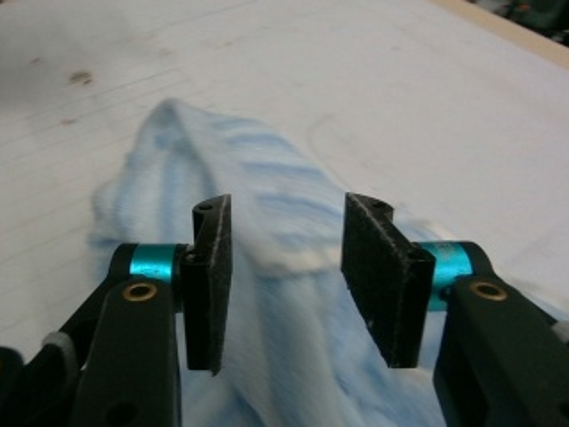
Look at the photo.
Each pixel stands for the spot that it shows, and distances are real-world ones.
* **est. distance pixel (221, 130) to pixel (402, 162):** 12.1cm
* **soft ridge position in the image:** (264, 233)
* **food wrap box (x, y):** food wrap box not found
